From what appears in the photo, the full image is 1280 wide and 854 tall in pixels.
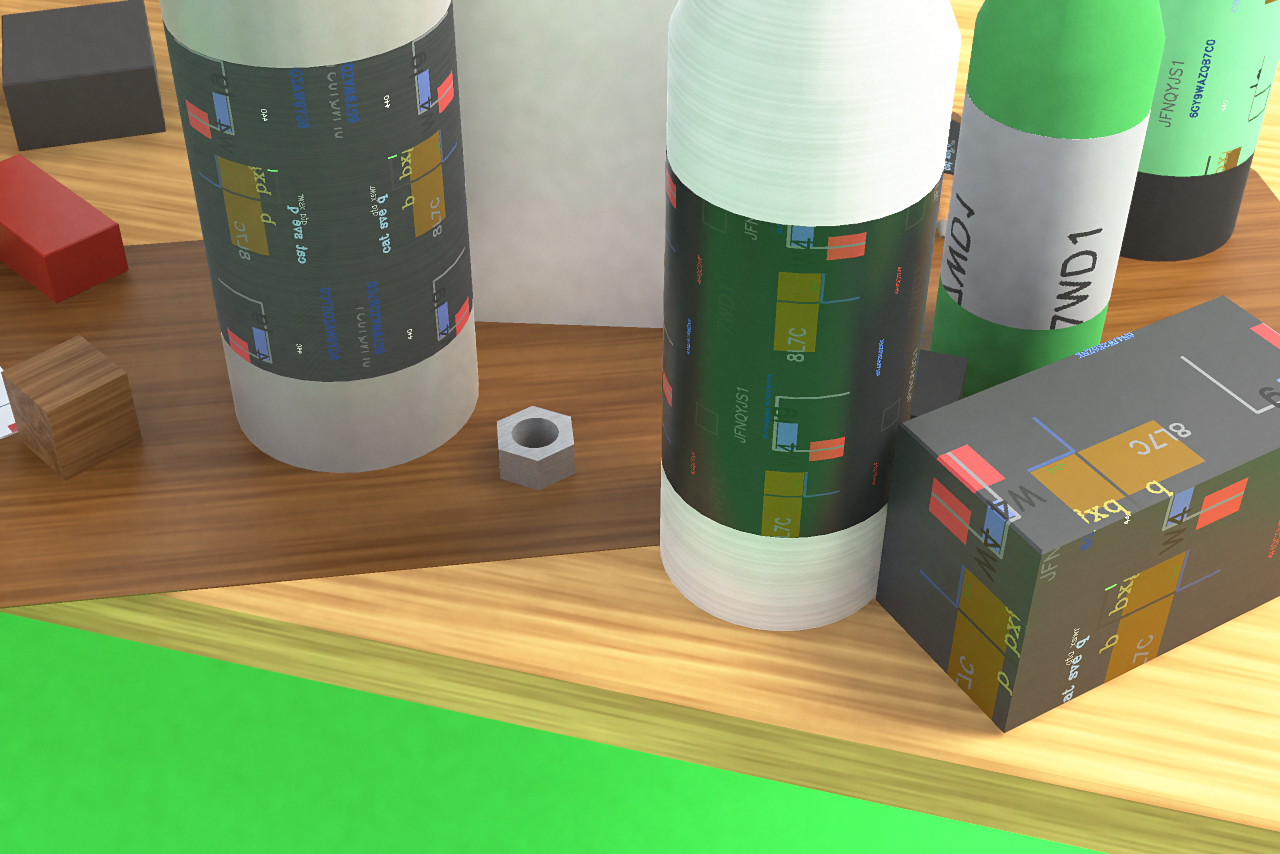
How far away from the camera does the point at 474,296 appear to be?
0.661 metres

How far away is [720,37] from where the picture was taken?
43.1cm

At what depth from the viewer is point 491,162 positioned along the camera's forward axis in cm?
62.3

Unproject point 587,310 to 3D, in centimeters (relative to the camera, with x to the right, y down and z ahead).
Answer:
(-2.0, -4.4, 66.2)

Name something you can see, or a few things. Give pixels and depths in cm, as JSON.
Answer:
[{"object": "block", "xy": [72, 407], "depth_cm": 58.3}, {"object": "nut", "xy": [535, 447], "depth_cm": 61.1}]

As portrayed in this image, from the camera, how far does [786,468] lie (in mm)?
501

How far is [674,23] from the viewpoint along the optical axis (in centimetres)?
45.0

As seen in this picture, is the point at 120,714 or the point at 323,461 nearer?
the point at 323,461

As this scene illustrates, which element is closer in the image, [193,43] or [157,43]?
[193,43]

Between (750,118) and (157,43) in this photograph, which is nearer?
(750,118)

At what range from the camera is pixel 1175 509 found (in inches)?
19.23

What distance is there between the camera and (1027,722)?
51.6 centimetres

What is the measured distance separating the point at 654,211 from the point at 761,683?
0.625 feet

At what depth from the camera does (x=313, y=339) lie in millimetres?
564

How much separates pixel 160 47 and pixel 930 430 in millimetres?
496

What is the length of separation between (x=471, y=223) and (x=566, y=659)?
0.184 metres

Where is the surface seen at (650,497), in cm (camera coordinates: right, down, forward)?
(0.4, 2.4, 59.1)

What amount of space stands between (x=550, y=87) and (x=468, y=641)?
19.6cm
